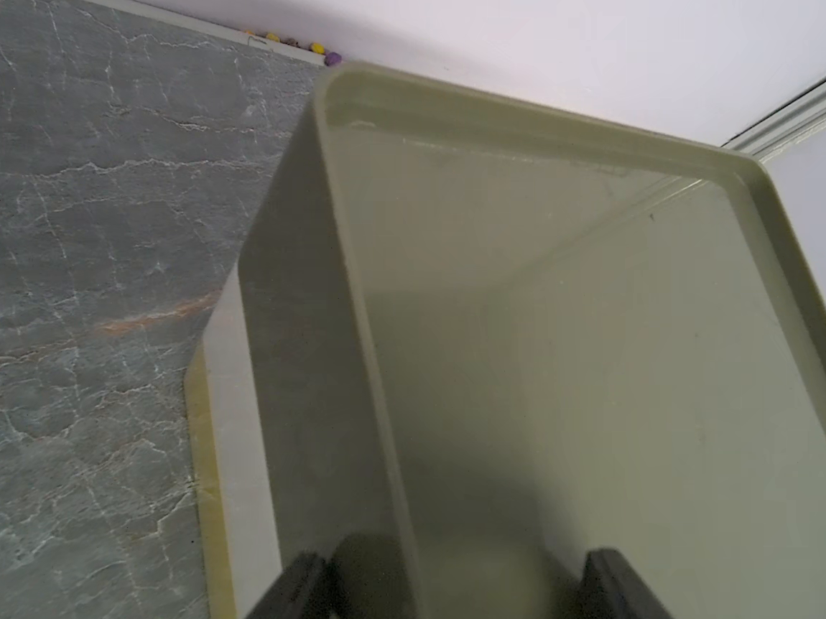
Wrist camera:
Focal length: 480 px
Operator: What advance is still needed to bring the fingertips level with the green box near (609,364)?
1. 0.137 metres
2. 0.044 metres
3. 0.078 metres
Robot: 2
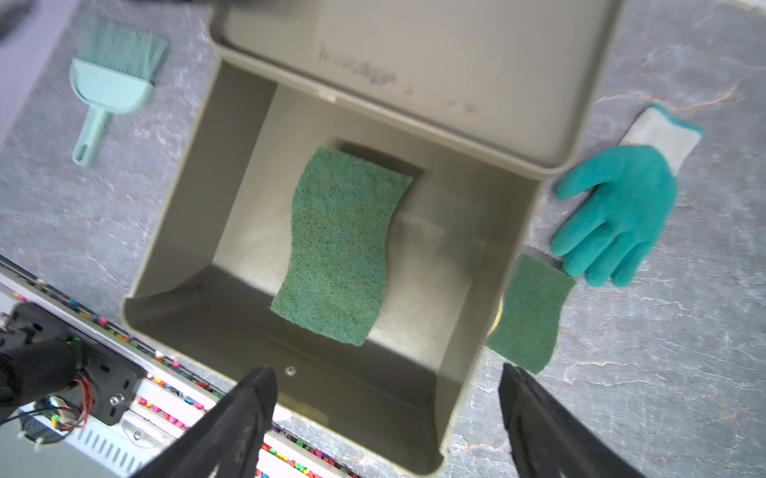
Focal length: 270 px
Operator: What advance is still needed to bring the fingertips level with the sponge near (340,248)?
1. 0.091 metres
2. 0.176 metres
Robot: 1
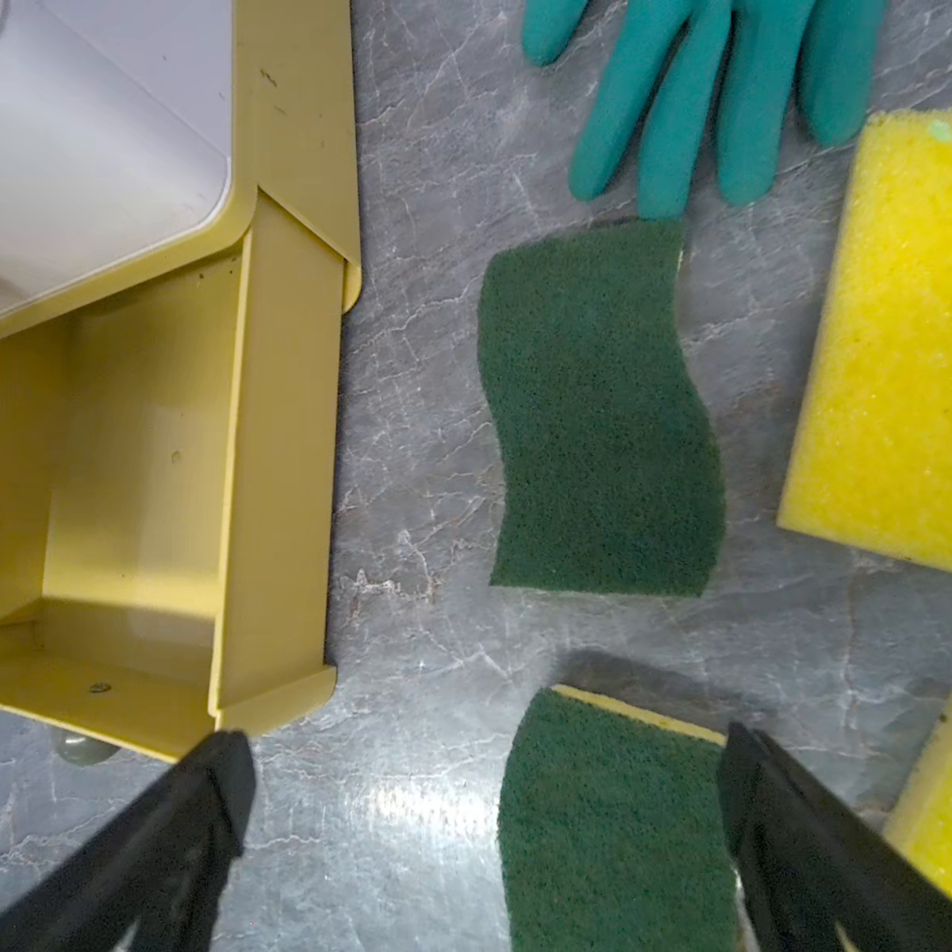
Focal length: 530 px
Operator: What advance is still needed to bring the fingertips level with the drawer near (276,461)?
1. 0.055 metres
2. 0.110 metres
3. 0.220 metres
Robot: 2
